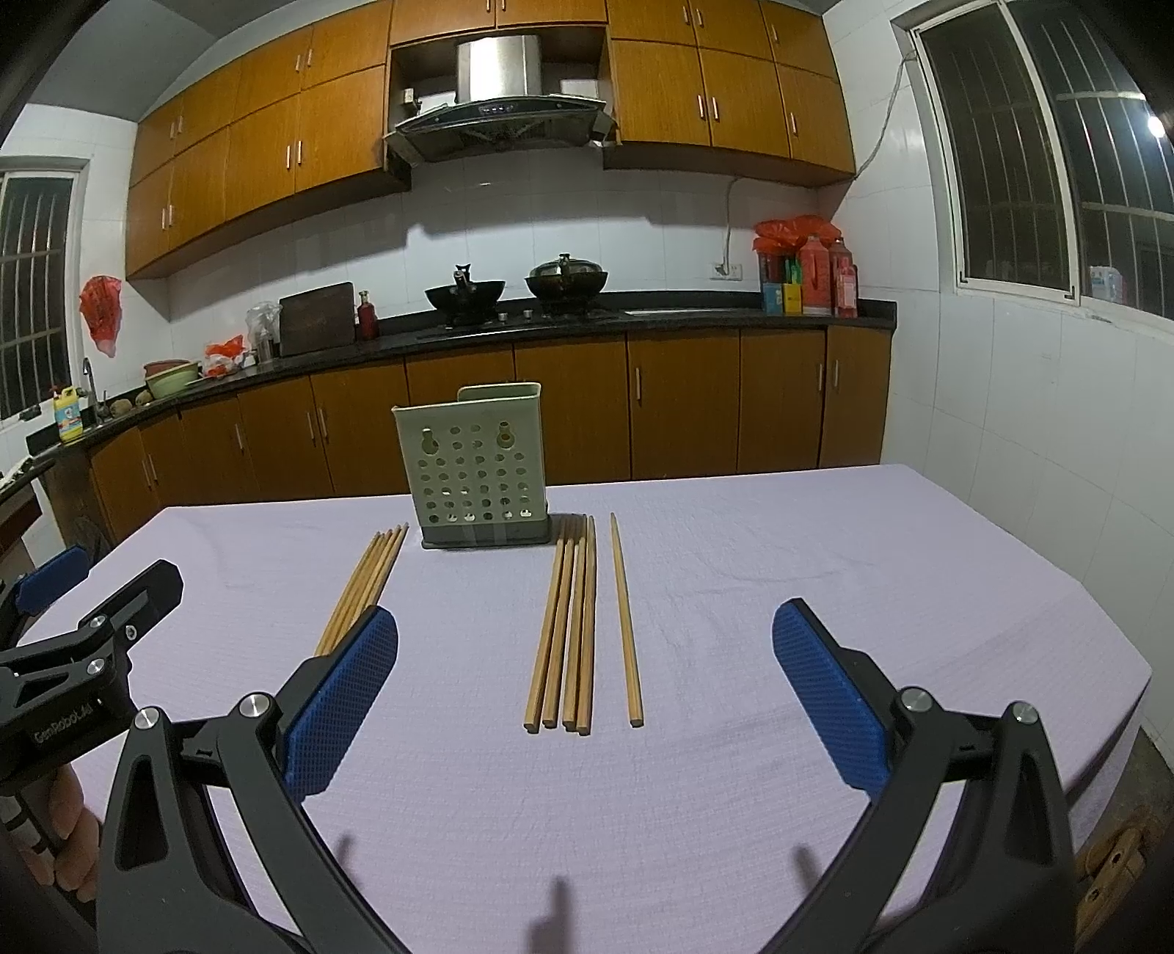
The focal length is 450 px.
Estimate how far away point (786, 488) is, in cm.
52.4
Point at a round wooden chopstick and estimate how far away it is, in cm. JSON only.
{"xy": [617, 551], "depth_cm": 41.6}
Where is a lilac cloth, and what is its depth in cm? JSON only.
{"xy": [682, 833], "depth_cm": 16.2}
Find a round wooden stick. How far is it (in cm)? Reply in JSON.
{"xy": [580, 558], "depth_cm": 40.2}
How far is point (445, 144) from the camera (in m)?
1.448
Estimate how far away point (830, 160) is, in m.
1.438
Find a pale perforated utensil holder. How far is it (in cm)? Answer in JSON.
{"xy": [470, 452], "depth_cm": 39.6}
